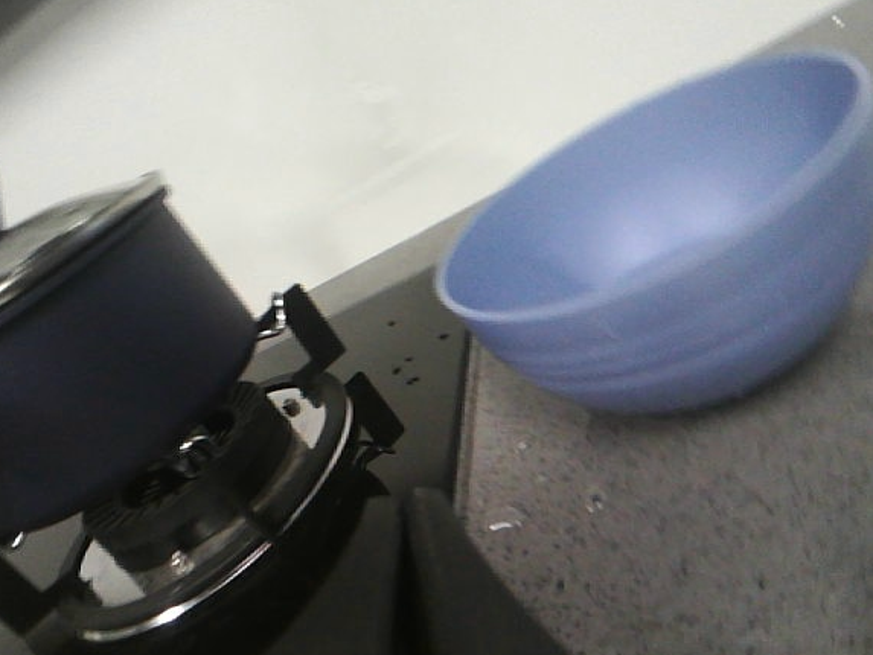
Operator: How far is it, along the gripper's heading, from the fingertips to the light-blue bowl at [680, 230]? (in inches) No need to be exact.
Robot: 8
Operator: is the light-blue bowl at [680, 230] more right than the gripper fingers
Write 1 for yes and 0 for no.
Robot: 1
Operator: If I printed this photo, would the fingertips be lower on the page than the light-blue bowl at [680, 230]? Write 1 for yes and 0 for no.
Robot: 1
